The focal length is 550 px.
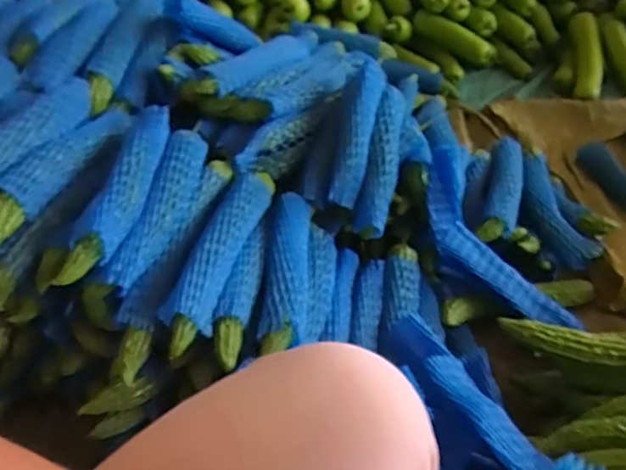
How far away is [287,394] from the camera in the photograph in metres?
0.31

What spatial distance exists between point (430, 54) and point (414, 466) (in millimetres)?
1263

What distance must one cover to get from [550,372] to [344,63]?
562 mm

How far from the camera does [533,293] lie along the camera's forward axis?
31.30 inches

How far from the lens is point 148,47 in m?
0.85

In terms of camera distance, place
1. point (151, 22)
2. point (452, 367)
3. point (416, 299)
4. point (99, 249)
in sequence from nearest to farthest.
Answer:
point (99, 249) → point (452, 367) → point (416, 299) → point (151, 22)

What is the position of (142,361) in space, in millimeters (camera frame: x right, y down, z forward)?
(-190, 141, 618)

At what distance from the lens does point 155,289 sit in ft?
2.12

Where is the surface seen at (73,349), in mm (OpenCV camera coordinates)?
(-290, 138, 671)

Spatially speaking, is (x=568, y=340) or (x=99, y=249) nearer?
(x=99, y=249)

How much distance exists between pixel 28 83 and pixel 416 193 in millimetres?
576

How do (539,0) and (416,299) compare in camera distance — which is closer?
(416,299)

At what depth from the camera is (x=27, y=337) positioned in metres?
0.71

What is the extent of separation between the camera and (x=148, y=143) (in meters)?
0.68

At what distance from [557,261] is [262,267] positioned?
1.602 ft

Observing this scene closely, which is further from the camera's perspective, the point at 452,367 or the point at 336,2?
the point at 336,2

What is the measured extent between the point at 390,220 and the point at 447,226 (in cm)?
8.7

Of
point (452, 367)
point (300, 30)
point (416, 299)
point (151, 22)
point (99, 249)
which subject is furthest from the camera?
point (300, 30)

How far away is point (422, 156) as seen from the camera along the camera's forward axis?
85.2 centimetres

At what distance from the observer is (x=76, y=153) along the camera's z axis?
2.205 feet

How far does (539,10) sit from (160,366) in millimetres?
1264

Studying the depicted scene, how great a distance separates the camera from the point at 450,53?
4.599 feet

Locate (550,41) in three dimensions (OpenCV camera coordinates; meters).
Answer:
(0.599, -0.488, 1.395)
